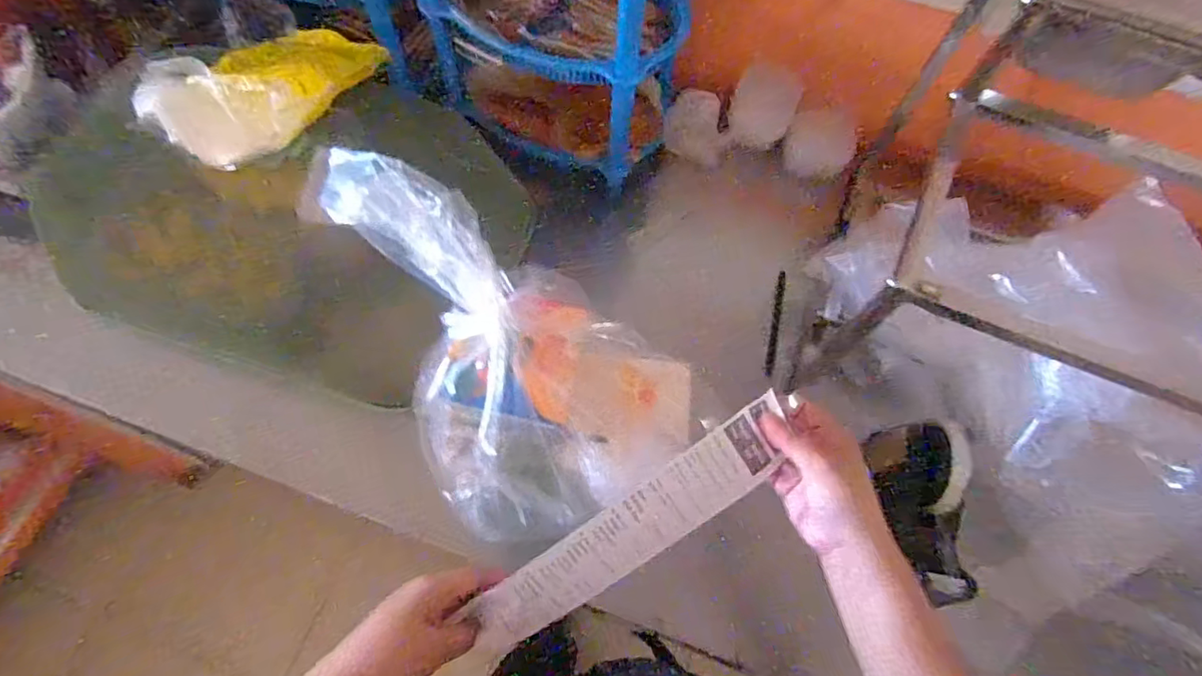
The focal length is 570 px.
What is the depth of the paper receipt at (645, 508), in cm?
39.9
